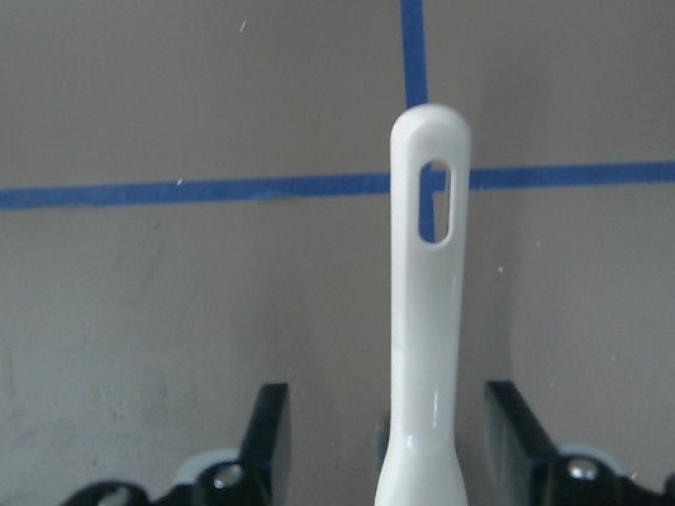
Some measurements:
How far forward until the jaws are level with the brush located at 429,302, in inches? The brush located at 429,302 lies ahead of the gripper tips, along the gripper axis, by 2.0 in.
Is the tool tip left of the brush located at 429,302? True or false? true
